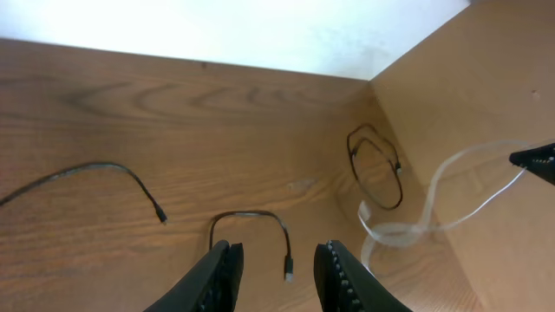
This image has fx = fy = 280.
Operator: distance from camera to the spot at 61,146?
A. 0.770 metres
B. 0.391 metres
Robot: B. 0.391 metres
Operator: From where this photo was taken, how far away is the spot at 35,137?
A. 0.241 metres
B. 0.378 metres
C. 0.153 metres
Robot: B. 0.378 metres
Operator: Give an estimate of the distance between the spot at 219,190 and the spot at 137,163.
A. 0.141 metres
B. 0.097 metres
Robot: A. 0.141 metres
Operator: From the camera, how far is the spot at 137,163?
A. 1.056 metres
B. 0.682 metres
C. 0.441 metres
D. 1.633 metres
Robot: C. 0.441 metres
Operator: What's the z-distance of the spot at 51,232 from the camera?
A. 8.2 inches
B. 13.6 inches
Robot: B. 13.6 inches
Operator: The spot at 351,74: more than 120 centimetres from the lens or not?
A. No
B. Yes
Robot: A. No
